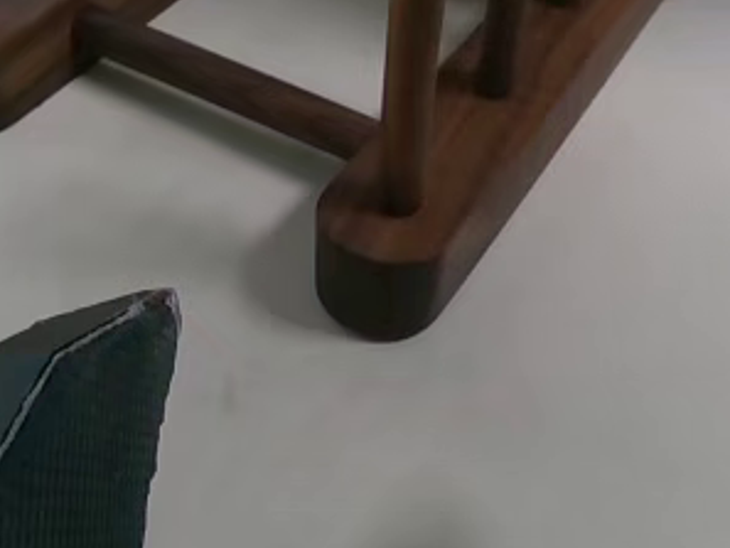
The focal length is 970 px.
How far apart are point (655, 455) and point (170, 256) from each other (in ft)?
0.29

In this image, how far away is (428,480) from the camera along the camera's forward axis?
0.14 metres

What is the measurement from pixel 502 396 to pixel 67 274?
0.249ft

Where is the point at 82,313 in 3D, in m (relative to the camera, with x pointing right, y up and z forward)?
(-0.025, -0.003, 0.089)

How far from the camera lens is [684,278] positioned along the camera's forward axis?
17.5 centimetres

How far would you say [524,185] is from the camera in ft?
0.60

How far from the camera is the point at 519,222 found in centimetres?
18.2

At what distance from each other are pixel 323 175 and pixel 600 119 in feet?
0.20

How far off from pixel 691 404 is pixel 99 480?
105 millimetres

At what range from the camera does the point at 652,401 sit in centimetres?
15.5

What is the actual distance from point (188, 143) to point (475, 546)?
0.10 meters

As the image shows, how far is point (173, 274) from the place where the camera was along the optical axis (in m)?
0.17

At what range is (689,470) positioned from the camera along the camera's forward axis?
0.482ft

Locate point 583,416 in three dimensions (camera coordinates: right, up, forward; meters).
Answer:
(0.035, -0.023, 0.153)

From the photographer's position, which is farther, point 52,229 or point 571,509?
point 52,229

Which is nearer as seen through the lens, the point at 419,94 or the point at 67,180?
the point at 419,94

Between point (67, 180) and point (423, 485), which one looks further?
point (67, 180)

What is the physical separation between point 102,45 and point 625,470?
12.9 centimetres

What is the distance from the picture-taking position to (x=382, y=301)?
0.509ft

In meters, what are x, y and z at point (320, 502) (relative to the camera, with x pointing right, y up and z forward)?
(-0.006, -0.033, 0.141)

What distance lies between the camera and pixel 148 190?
18.3cm
